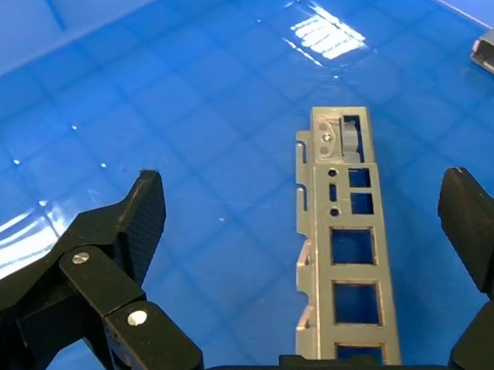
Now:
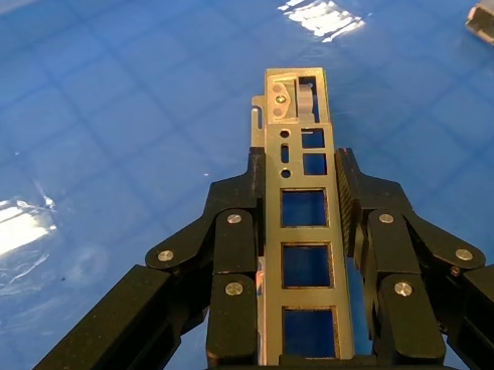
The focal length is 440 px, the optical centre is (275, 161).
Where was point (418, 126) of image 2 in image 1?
[427, 162]
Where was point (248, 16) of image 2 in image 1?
[257, 56]
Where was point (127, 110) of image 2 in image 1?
[144, 156]
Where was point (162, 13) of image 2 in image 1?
[174, 57]
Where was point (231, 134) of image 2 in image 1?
[246, 177]
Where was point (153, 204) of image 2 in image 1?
[173, 251]
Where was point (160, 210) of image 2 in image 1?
[180, 257]
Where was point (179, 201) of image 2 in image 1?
[198, 247]
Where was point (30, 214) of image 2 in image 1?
hidden
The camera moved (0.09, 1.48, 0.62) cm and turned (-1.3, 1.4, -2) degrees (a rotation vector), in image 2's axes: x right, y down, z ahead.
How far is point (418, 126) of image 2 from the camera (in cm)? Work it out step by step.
Match in image 1: (427, 162)
Lens distortion: small
Corrected for the turn = (427, 162) rotated by (1.3, -1.4, 2) degrees = (415, 157)
Parallax in y = 157 - 126 = 31 px
Pixels from centre = 157 - 161 = -4 px
Depth = (focal length * move down - pixels from centre * move ahead) / parallax = (440 * 1.48 - (-4) * 0.62) / 31 = (651.2 - (-2.48)) / 31 = 653.68 / 31 = 21.1 cm
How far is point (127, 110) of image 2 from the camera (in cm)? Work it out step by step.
Match in image 1: (144, 156)
Lens distortion: small
Corrected for the turn = (144, 156) rotated by (1.3, -1.4, 2) degrees = (133, 141)
Parallax in y = 141 - 110 = 31 px
Pixels from centre = 141 - 161 = -20 px
Depth = (focal length * move down - pixels from centre * move ahead) / parallax = (440 * 1.48 - (-20) * 0.62) / 31 = (651.2 - (-12.4)) / 31 = 663.6 / 31 = 21.4 cm
